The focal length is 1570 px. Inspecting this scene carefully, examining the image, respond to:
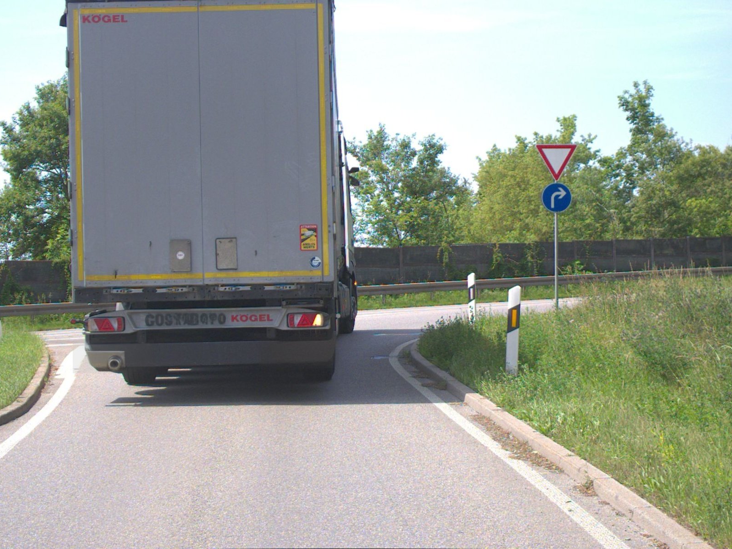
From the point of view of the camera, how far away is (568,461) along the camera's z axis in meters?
10.6

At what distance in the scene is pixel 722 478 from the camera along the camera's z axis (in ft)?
28.6

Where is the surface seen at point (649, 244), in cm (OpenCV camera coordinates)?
(1083, -116, 5997)

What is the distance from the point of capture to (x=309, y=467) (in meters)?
10.8

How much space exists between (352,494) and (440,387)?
7.29m

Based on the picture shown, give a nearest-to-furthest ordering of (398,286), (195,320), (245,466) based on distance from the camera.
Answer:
(245,466), (195,320), (398,286)

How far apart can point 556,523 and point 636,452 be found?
1.72 meters

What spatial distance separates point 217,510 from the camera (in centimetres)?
899

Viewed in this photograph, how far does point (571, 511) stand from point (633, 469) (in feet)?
3.08

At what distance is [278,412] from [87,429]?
198 cm

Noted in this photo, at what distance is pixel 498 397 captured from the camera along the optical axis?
1456 cm

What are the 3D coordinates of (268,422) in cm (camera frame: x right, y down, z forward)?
(-85, 127, 1360)

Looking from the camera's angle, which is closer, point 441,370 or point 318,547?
point 318,547

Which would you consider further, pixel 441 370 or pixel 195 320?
pixel 441 370

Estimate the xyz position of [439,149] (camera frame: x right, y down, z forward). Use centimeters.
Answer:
(282, -475, 6020)

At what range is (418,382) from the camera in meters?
17.6

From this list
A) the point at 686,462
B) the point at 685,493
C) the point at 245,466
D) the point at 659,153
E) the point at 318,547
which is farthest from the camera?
the point at 659,153

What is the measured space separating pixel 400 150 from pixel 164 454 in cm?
5084

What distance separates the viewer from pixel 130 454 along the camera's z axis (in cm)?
1149

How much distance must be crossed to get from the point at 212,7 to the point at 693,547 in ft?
28.3

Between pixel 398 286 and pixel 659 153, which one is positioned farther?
pixel 659 153

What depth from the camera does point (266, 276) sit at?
14.8 metres

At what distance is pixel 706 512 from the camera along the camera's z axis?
26.5 ft
